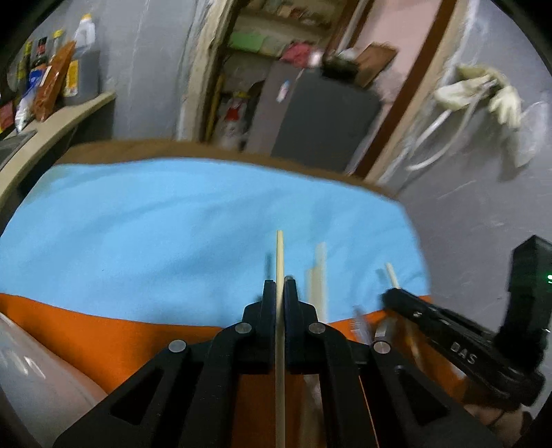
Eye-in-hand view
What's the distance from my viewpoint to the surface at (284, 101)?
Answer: 84.6cm.
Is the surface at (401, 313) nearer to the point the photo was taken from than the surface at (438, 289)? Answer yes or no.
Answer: Yes.
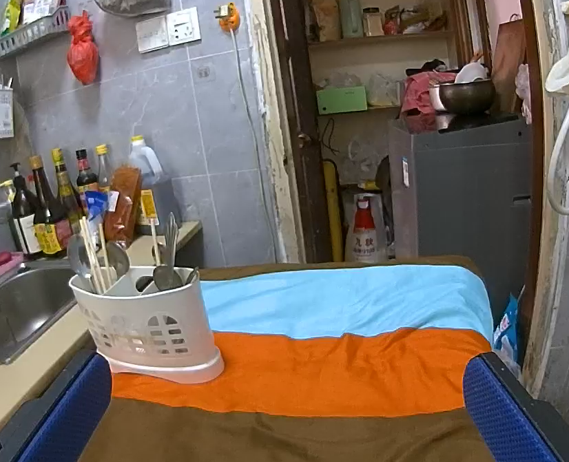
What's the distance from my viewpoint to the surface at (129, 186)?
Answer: 99.2cm.
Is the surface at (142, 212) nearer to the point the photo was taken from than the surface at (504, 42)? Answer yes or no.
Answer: Yes.
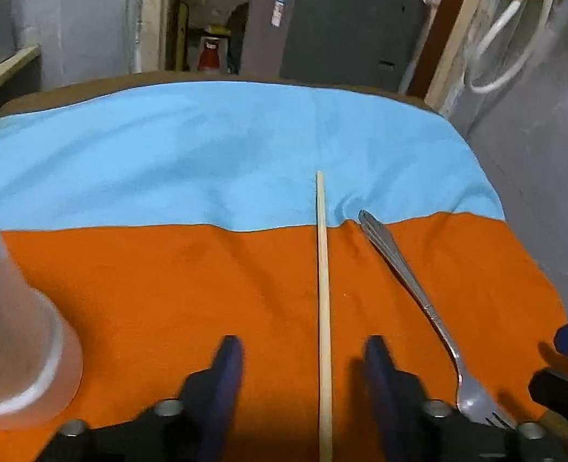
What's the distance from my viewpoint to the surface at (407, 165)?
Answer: 25.3cm.
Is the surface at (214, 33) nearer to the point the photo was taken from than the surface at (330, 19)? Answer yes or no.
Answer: No.
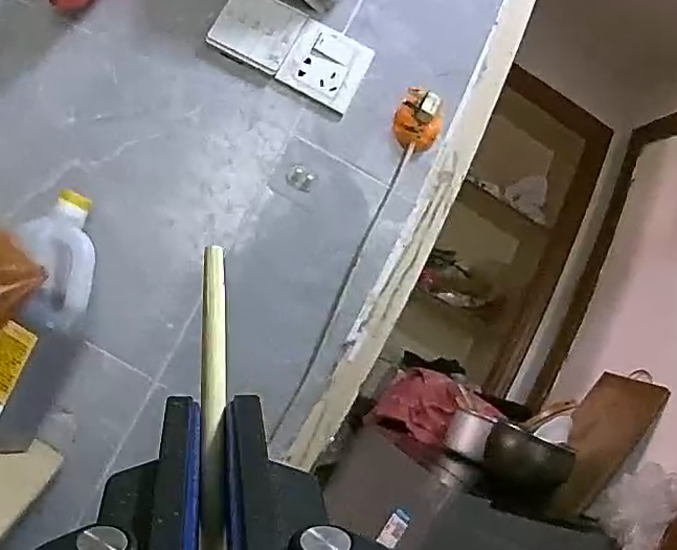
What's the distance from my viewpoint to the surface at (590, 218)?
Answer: 209.8cm.
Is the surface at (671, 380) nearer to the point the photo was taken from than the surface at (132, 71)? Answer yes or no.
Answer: No.
